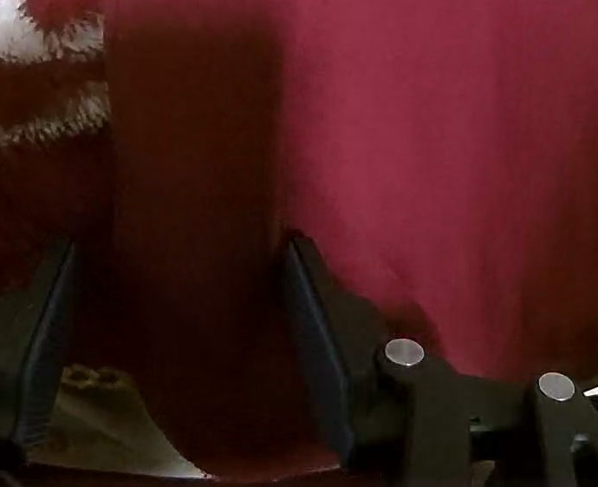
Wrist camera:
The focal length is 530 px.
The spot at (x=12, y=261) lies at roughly 10.9 centimetres from the camera.
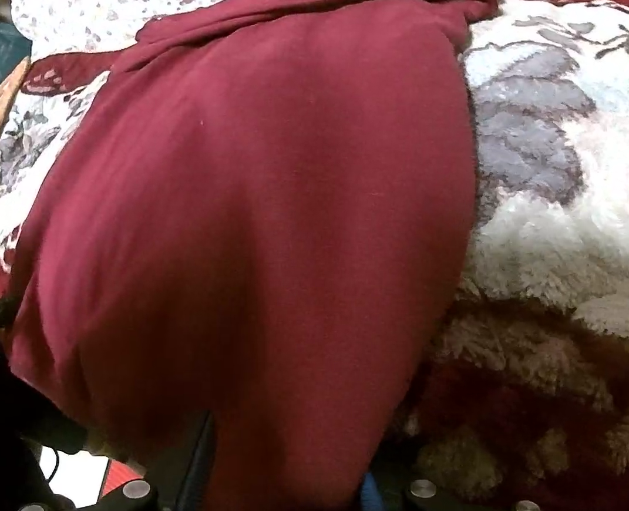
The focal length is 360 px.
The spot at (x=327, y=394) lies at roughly 11.3 centimetres from the camera.
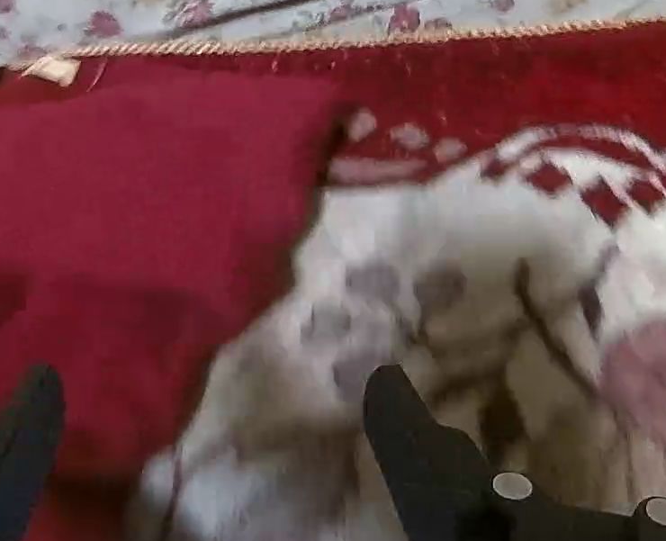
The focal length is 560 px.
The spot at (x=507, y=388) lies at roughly 20.6 centimetres from the camera.
